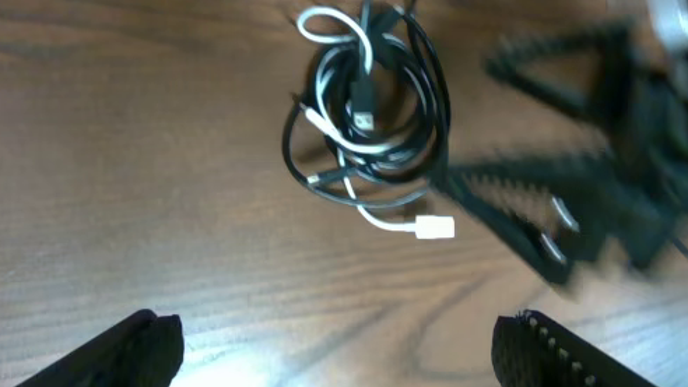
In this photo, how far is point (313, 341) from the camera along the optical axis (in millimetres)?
297

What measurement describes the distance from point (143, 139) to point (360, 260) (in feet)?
0.516

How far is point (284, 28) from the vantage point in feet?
0.970

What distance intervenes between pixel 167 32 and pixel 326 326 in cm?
20.9

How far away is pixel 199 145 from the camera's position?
0.893 ft

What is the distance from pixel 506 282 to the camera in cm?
36.2

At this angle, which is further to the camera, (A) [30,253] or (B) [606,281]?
(B) [606,281]

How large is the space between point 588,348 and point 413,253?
253 millimetres

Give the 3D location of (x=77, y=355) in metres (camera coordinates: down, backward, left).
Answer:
(0.026, -0.072, 0.042)

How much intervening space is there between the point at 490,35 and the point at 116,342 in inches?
14.23

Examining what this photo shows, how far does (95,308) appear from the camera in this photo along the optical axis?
0.814 ft

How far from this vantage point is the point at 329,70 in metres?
0.296

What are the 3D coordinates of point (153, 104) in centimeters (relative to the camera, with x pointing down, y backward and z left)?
(-5.2, -26.2, 11.2)

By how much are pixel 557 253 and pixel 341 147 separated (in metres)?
0.147

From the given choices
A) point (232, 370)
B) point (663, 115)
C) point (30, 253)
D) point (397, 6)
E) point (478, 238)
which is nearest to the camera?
point (663, 115)

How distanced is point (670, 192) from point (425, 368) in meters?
0.208

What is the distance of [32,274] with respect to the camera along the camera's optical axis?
237mm

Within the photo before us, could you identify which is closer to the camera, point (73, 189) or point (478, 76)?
point (73, 189)

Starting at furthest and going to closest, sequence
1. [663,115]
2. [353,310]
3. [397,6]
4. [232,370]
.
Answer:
[397,6] → [353,310] → [232,370] → [663,115]

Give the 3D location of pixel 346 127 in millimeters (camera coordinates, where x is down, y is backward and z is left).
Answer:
(-43, -294, -1)

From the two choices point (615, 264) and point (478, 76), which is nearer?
point (478, 76)

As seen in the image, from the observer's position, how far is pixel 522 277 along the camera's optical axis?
36.9 cm

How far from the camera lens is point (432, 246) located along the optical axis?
33.6 centimetres
